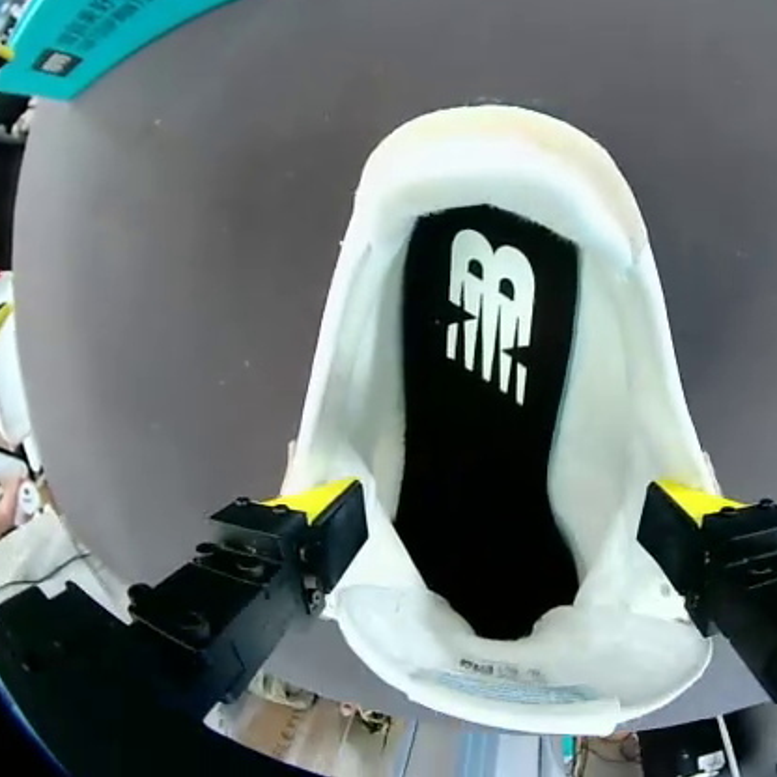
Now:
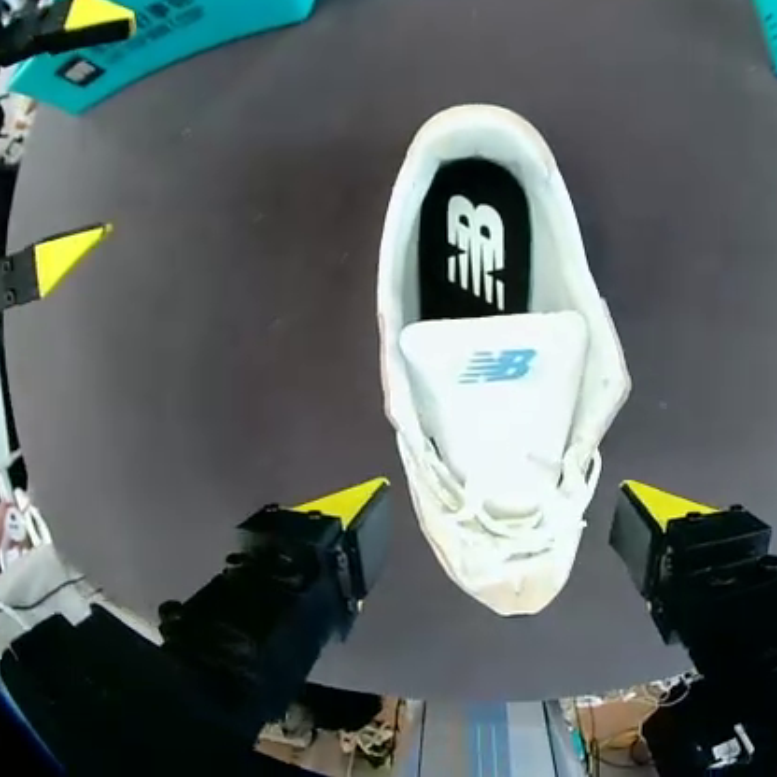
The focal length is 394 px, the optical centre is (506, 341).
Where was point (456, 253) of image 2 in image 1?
[457, 318]
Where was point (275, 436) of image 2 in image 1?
[259, 482]
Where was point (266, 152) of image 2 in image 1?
[238, 149]
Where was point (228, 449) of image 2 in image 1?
[215, 484]
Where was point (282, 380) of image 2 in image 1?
[263, 426]
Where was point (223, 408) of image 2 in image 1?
[206, 443]
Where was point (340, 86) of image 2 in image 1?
[326, 62]
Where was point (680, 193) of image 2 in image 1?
[775, 227]
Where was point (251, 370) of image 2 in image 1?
[230, 410]
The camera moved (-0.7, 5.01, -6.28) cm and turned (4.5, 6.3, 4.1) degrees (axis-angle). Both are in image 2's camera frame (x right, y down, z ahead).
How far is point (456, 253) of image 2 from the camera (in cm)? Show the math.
In image 1: (457, 318)
Lens distortion: small
With the camera's turn undone = (457, 318) rotated by (-4.5, -6.3, -4.1) degrees = (412, 354)
Shift in y = 354 − 253 = 101 px
Pixels from centre = 354 − 341 = 13 px
Depth = (focal length × move down − pixels from centre × move ahead) / shift = (394 × 5.01 − 13 × (-6.28)) / 101 = (1973.94 − (-81.64)) / 101 = 2055.58 / 101 = 20.4 cm
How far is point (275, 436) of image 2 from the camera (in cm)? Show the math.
In image 1: (259, 482)
Lens distortion: too large to triangulate
Depth by eye ≈ 24.4 cm
